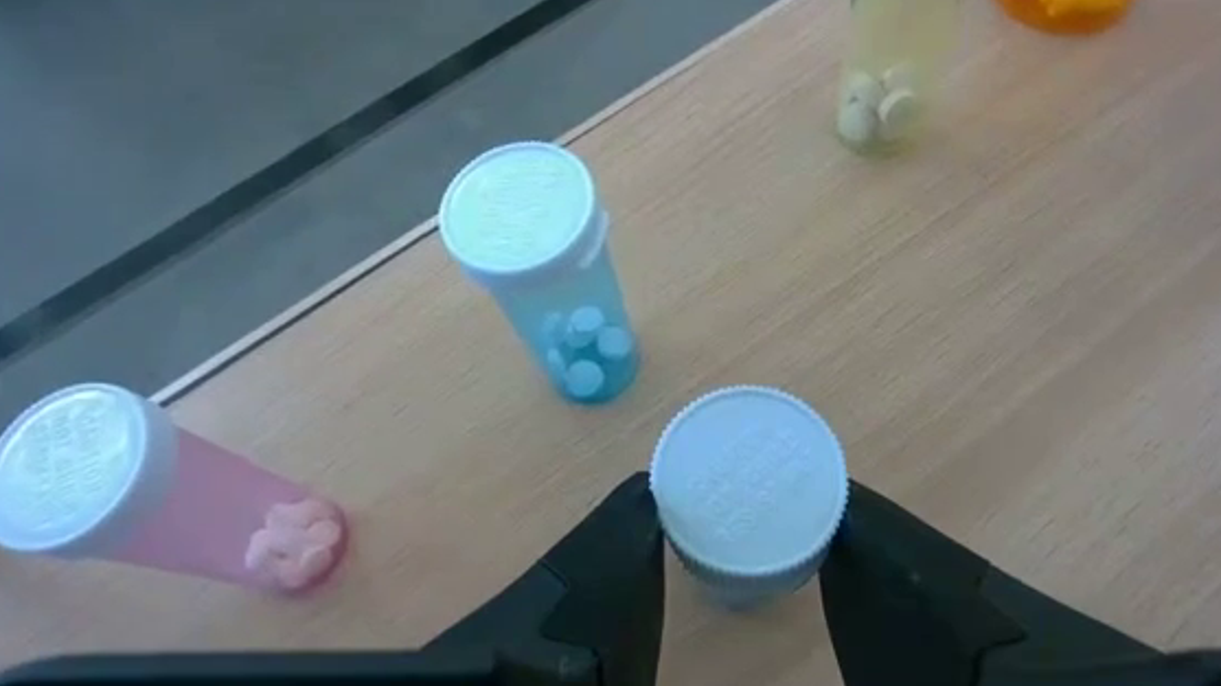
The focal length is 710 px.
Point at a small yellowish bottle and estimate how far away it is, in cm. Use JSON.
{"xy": [926, 23], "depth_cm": 15.3}
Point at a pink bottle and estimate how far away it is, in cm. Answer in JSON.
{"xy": [108, 485], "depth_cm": 10.0}
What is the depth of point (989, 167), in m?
0.18
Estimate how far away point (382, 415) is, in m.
0.17
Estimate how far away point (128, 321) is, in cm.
118.2
